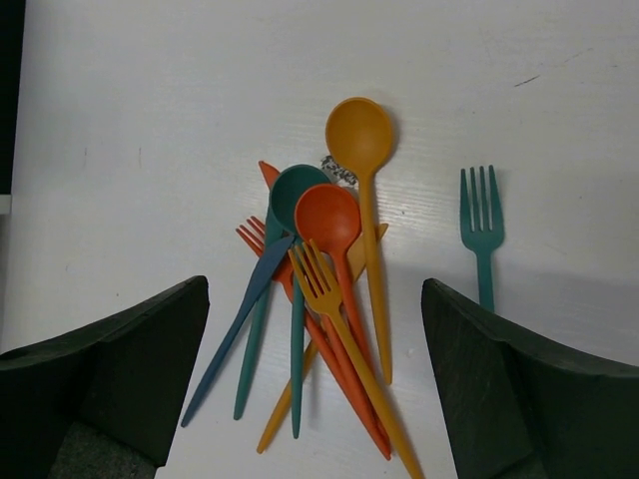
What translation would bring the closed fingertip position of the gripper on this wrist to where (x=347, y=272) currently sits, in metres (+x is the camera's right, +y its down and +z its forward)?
(0.018, 0.004, 0.101)

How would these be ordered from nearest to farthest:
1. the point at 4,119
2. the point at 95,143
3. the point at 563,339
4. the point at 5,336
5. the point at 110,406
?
the point at 110,406
the point at 563,339
the point at 95,143
the point at 4,119
the point at 5,336

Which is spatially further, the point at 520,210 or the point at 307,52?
the point at 307,52

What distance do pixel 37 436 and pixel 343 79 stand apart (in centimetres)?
23.5

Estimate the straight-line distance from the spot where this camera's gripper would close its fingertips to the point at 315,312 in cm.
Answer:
11.7

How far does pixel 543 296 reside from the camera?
0.212 m

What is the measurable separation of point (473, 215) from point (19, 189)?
1.352 feet

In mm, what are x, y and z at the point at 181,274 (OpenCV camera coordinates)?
(-115, 30, 305)

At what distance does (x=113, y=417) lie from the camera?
0.085 m

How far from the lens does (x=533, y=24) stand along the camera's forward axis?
0.208 m

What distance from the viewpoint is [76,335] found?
89mm

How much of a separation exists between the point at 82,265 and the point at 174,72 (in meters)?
0.189

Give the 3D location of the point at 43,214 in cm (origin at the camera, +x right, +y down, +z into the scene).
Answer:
(-26.7, -2.1, 36.3)

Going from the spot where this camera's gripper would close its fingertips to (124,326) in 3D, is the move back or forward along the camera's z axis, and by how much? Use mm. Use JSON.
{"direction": "back", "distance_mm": 55}

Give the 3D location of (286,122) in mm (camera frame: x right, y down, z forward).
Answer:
(-29, -78, 265)

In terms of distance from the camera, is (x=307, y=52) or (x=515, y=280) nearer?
(x=515, y=280)

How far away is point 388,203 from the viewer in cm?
24.2

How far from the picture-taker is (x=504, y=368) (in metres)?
0.078

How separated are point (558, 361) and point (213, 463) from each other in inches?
12.01

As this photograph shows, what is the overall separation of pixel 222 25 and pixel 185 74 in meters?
0.046

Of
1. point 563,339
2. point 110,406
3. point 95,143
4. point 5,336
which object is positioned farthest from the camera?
point 5,336

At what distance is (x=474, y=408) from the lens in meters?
0.094

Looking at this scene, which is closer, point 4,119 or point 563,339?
point 563,339

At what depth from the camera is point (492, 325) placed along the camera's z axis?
96 millimetres

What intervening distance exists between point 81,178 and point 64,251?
0.071 meters

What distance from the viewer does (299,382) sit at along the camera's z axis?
25.4 cm

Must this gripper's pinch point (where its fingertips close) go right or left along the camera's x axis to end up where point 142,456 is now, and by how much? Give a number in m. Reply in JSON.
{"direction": "left", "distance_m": 0.042}
